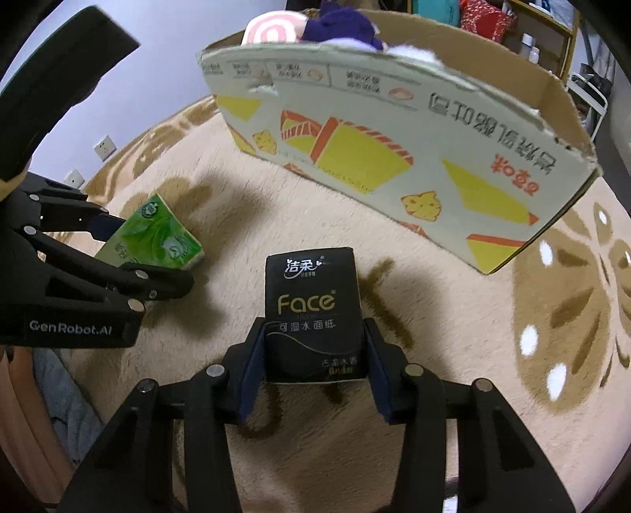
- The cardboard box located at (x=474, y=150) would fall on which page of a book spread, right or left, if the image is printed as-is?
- Right.
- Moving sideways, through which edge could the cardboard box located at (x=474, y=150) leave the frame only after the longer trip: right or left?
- Left.
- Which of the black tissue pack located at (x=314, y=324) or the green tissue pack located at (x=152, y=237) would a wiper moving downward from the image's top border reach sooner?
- The green tissue pack.
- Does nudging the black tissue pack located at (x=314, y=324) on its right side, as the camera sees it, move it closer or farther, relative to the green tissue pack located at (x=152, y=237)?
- Closer.
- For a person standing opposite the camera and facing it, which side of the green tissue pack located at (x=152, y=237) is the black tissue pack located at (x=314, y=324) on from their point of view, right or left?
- Left.
